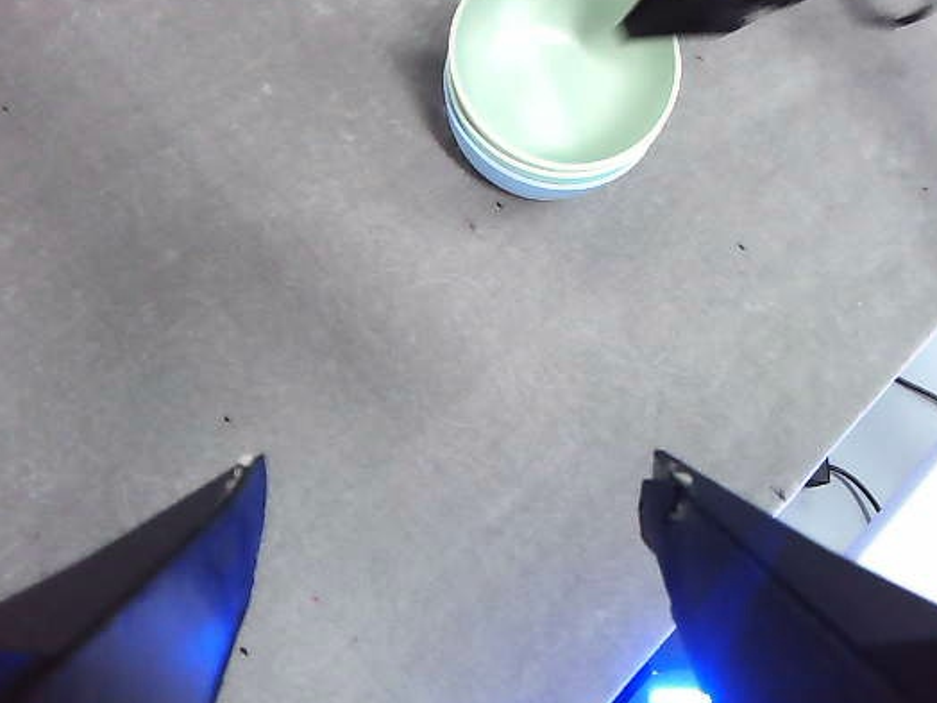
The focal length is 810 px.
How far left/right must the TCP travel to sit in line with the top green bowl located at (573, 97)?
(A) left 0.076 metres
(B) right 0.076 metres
(B)
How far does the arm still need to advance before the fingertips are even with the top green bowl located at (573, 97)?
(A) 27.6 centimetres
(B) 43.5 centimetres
(B)
